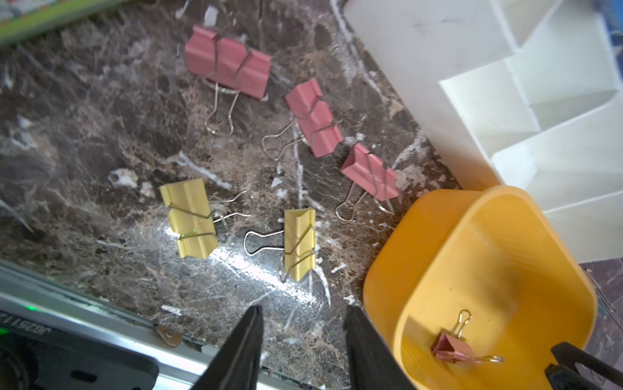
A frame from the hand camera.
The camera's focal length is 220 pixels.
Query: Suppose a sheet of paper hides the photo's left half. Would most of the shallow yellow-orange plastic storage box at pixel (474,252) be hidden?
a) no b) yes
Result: a
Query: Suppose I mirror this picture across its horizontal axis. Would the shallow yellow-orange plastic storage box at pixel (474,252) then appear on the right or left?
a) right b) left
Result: a
